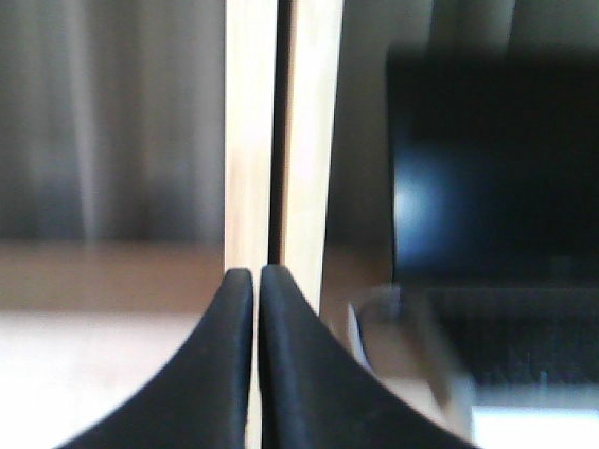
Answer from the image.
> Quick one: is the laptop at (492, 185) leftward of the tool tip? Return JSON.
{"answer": false}
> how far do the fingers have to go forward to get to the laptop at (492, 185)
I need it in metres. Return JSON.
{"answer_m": 0.357}
